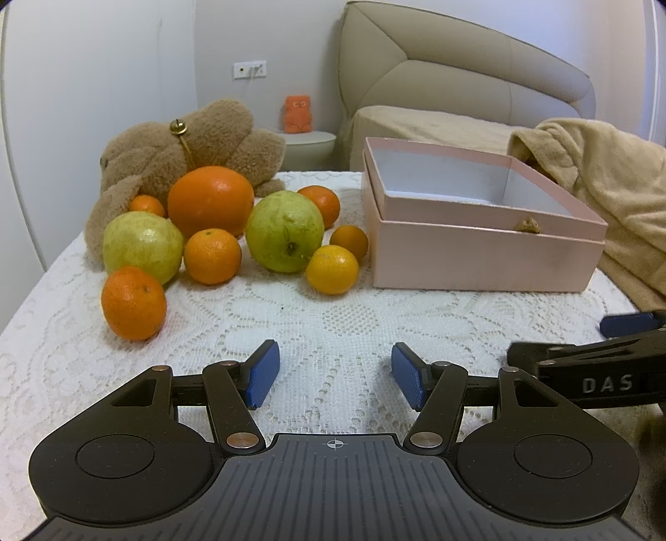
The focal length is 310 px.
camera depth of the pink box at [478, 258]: 0.20 m
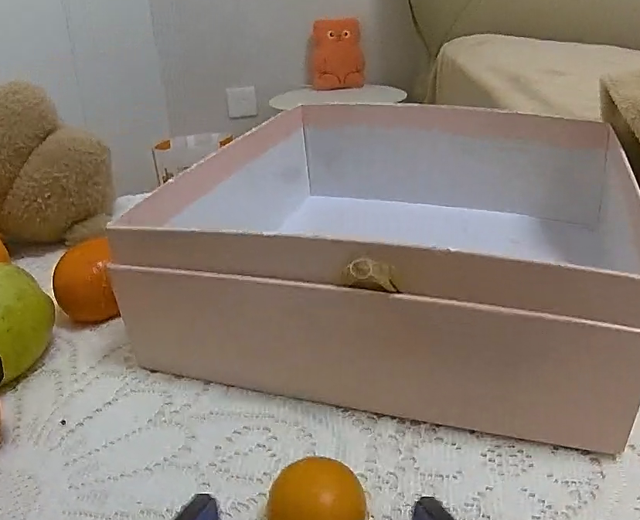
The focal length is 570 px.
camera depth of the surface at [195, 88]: 1.65 m
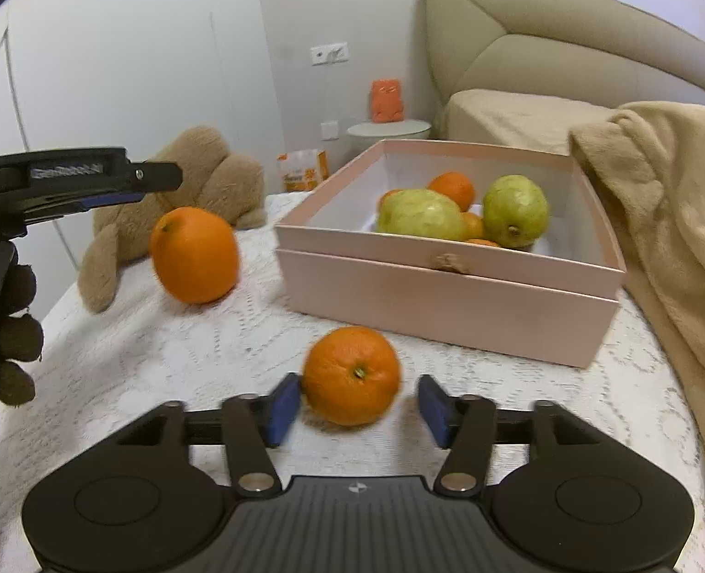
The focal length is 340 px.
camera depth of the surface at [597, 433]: 0.06 m
